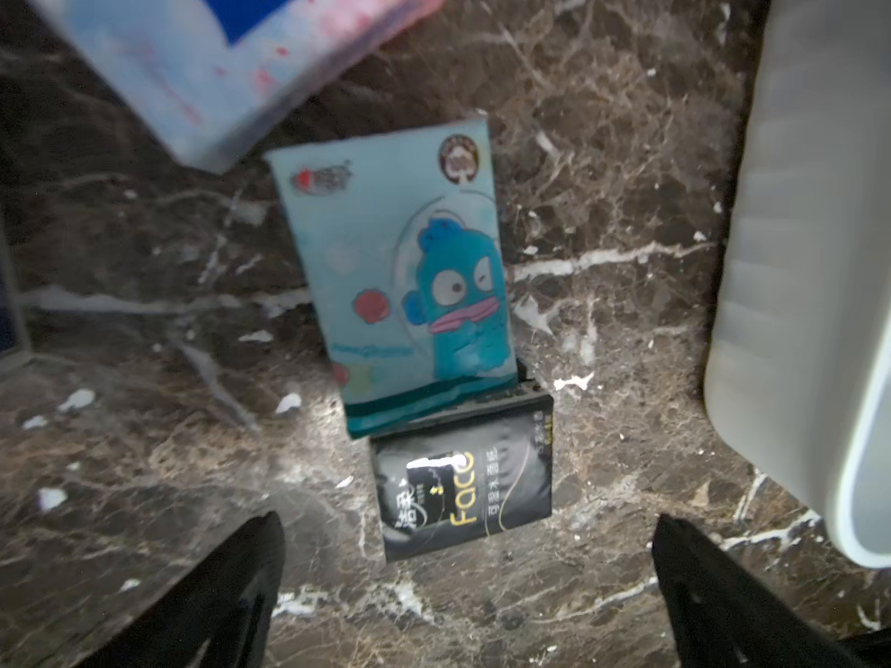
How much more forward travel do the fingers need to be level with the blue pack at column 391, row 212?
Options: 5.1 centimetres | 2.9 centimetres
2.9 centimetres
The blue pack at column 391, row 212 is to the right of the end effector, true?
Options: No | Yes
No
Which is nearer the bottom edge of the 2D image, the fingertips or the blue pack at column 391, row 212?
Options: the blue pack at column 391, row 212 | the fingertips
the fingertips
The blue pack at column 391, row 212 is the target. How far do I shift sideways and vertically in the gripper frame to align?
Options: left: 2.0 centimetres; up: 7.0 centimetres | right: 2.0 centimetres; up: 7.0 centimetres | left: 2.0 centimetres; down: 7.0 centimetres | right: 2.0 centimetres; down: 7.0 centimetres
left: 2.0 centimetres; up: 7.0 centimetres
